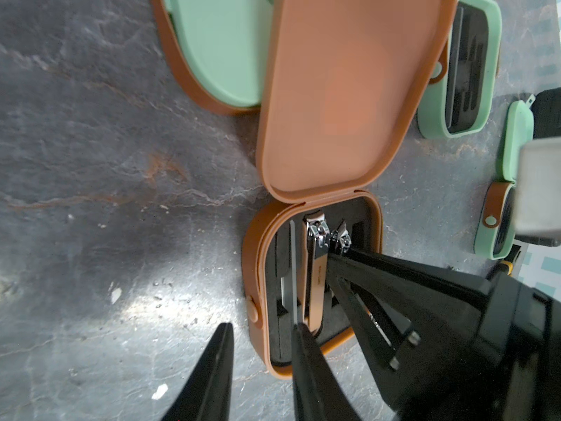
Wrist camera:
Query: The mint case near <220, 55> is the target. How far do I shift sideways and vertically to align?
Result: Left: 1.5 cm and up: 9.5 cm.
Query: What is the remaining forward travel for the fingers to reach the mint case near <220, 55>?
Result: 3.8 cm.
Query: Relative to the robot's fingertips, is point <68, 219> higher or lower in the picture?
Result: Higher.
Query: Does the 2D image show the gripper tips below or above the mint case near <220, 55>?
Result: Below.
